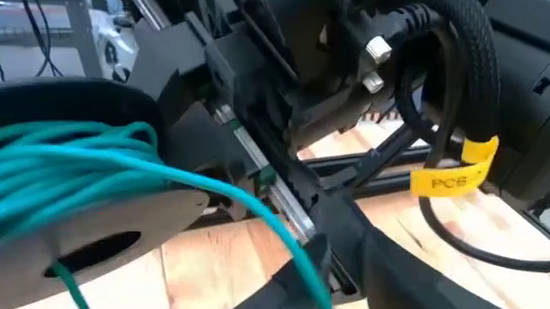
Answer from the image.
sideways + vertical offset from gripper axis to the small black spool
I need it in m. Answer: 0.07 metres left / 0.01 metres up
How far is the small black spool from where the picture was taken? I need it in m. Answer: 0.11 metres
